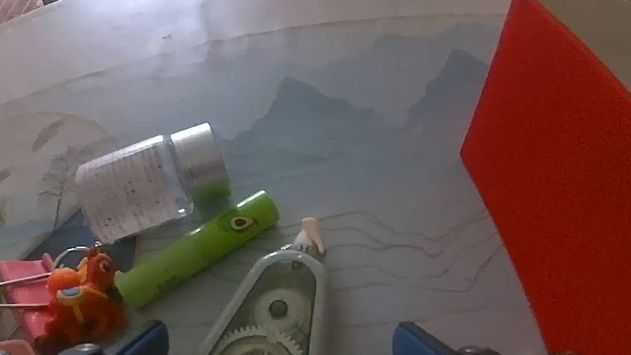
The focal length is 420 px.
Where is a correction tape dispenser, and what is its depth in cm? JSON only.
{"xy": [264, 341], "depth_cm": 15.8}
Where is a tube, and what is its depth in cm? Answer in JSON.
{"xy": [201, 248], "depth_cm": 18.3}
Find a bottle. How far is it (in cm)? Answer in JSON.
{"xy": [150, 188], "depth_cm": 17.7}
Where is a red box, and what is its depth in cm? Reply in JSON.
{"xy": [591, 211], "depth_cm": 12.4}
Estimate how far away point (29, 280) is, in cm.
16.9
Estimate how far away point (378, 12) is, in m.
0.31
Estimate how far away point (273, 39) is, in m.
0.29
